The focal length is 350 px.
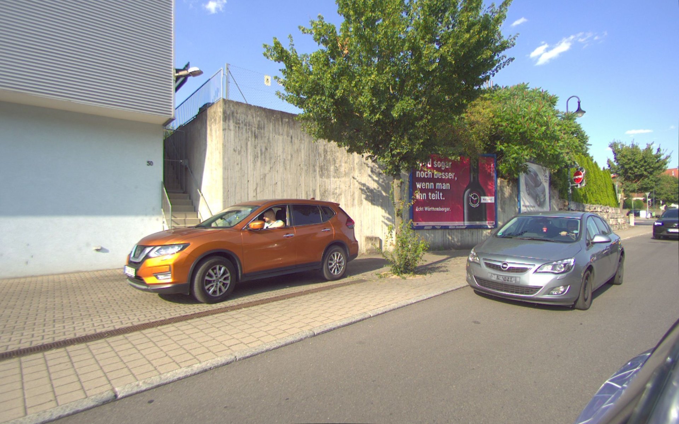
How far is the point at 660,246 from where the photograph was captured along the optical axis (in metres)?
14.0

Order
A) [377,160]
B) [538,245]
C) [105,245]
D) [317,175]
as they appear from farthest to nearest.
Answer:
1. [317,175]
2. [105,245]
3. [377,160]
4. [538,245]

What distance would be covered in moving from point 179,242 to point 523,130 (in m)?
12.4

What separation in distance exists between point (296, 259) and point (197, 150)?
626cm

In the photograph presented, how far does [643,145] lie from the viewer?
32.4 metres

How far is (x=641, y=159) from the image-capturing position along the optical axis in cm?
3067

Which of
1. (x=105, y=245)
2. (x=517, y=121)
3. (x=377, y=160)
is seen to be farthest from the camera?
(x=517, y=121)

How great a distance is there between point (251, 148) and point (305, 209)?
2.67 meters

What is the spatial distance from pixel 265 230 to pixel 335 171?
19.3 ft

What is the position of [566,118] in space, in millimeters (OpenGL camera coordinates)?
(10071, 3744, -15255)

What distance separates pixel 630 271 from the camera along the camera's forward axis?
8.42m

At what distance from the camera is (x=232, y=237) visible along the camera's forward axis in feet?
18.5

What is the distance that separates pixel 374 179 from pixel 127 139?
7575mm

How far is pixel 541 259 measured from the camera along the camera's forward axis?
5.16 metres

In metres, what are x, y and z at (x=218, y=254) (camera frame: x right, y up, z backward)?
(-1.83, -0.70, -5.53)

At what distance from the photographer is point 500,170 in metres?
13.8

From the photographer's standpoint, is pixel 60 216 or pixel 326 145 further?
pixel 326 145

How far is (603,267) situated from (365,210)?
7211mm

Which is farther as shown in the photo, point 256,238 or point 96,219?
point 96,219

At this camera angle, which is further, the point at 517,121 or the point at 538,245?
the point at 517,121

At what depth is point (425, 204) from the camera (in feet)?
41.4

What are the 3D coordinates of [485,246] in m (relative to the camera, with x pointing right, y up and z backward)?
(2.56, -0.62, -5.97)

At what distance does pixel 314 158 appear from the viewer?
11.3 m
